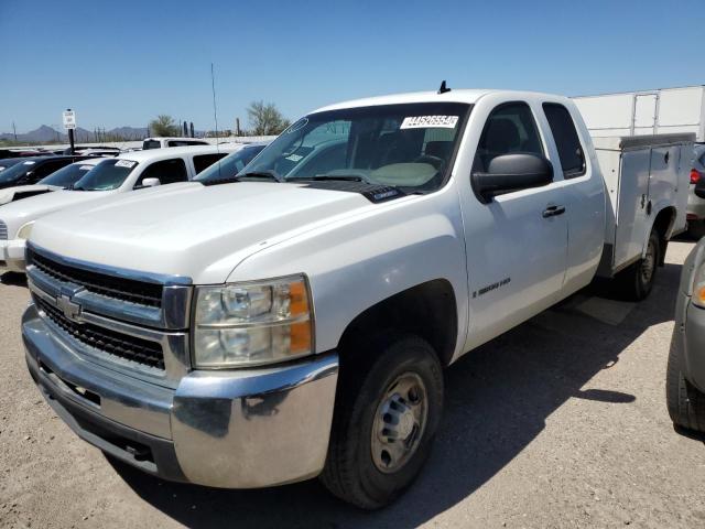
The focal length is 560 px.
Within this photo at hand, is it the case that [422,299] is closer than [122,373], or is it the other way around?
[122,373]

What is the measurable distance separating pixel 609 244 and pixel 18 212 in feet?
22.3

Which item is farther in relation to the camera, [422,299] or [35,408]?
[35,408]

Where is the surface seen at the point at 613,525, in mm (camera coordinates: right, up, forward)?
(1171, -1171, 2523)

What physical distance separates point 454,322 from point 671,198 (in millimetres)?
3817

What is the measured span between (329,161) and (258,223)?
4.20ft

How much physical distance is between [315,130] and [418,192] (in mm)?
1325

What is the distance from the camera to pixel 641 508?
2.62m

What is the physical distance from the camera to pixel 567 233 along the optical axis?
3.73 metres

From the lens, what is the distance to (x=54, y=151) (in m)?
28.3

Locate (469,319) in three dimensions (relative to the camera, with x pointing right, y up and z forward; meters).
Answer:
(0.62, -0.29, 2.97)

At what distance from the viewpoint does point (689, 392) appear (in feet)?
10.3

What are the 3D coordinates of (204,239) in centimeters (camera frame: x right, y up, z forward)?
(-57, 9, 215)

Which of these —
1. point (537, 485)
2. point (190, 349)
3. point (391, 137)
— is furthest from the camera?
point (391, 137)

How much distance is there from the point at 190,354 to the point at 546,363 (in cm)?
311

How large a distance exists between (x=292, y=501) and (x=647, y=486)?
1.76 metres

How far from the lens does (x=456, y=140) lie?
3117 mm

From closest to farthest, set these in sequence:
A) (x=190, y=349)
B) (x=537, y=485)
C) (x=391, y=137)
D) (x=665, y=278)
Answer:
(x=190, y=349)
(x=537, y=485)
(x=391, y=137)
(x=665, y=278)

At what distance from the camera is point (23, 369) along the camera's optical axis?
4.38 meters

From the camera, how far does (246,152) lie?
775cm

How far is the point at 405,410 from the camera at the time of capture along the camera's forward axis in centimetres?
264

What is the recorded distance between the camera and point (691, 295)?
2891 mm
